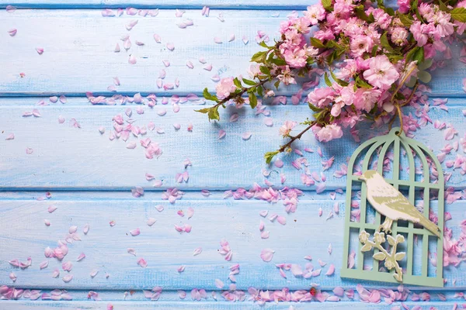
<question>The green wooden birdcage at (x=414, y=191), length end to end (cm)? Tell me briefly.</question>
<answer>Physically, the green wooden birdcage at (x=414, y=191) is about 15.3 cm in length.</answer>
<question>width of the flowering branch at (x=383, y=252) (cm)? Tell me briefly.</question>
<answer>The real width of the flowering branch at (x=383, y=252) is roughly 3.5 cm.</answer>
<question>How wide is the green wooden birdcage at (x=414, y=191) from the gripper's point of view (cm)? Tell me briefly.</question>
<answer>For the green wooden birdcage at (x=414, y=191), the width is 9.7 cm.</answer>
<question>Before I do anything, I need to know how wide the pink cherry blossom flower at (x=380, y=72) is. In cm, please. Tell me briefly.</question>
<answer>The pink cherry blossom flower at (x=380, y=72) has a width of 3.2 cm.</answer>
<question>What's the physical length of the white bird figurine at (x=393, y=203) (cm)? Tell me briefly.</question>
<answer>Measured end to end, the white bird figurine at (x=393, y=203) is approximately 9.7 cm.</answer>
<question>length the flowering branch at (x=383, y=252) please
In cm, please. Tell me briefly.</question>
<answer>Tip to tip, the flowering branch at (x=383, y=252) measures about 6.1 cm.</answer>
